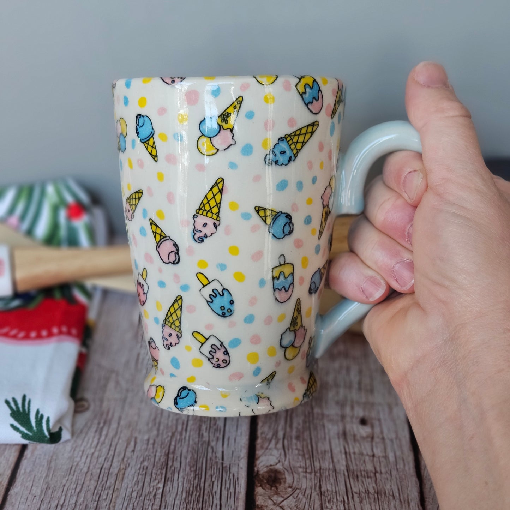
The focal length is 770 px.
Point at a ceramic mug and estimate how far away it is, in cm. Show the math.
Pixel: (239, 231)
Edge pixels: (227, 414), (247, 78)
Span in the image = sqrt((247 - 227)^2 + (414 - 78)^2) = 337 px
Physical span ≈ 12.0 cm
Distance from the camera = focal length * physical span / span in the image = 770 * 12.0 / 337 = 27.4 cm
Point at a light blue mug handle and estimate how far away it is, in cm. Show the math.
Pixel: (356, 206)
Edge pixels: (321, 355), (380, 124)
Span in the image = sqrt((380 - 321)^2 + (355 - 124)^2) = 238 px
Physical span ≈ 9.2 cm
Distance from the camera = focal length * physical span / span in the image = 770 * 9.2 / 238 = 29.8 cm
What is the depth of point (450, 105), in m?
0.288
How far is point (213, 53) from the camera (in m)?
0.372
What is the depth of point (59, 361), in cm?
34.8
